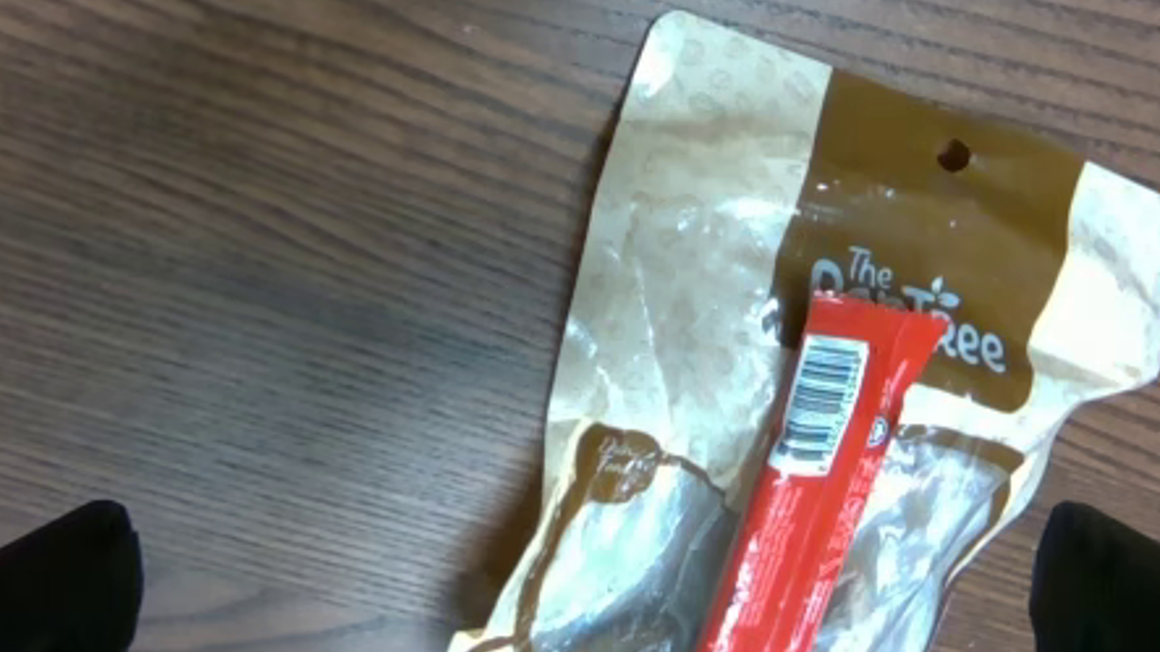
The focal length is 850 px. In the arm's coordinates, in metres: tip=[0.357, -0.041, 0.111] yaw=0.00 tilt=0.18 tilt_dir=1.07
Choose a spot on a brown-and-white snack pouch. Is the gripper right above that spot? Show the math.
Brown-and-white snack pouch: at (794, 181)
Where the gripper would land: (529, 241)
Error right in the picture ≈ 0.062 m
Error up in the picture ≈ 0.017 m
Picture right, in the arm's axes = (cos(yaw), sin(yaw)) = (cos(0.00), sin(0.00)) = (1.000, 0.000)
Picture up, in the arm's axes = (-sin(yaw), cos(yaw)) = (0.000, 1.000)
Move = error right × picture right + error up × picture up = 0.062 × (1.000, 0.000) + 0.017 × (0.000, 1.000) = (0.062, 0.017) m
Target = tip + move = (0.357, -0.041) + (0.062, 0.017) = (0.419, -0.024) m
Length of the move = √(0.062² + 0.017²) = 0.064 m
Lined up (within 0.02 m)? 0.064 ≥ 0.02, so no
